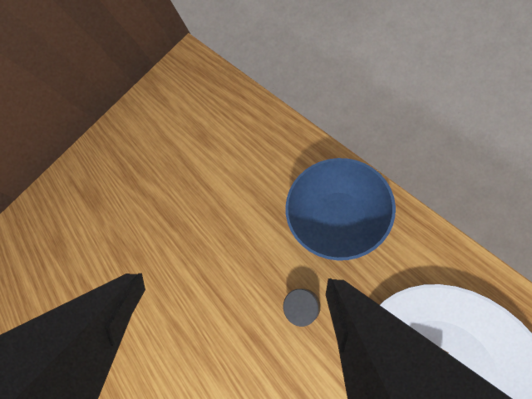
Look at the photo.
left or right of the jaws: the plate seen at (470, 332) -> From what I can see, right.
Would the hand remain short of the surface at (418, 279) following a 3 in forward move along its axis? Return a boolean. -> True
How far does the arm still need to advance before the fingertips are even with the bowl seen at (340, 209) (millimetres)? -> Around 213 mm to go.
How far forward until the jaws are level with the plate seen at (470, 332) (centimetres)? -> 10.0 cm more.
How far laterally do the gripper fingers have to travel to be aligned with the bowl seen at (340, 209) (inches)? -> For the bowl seen at (340, 209): 4.0 in to the right.
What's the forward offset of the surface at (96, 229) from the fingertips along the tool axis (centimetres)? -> 28.0 cm ahead.
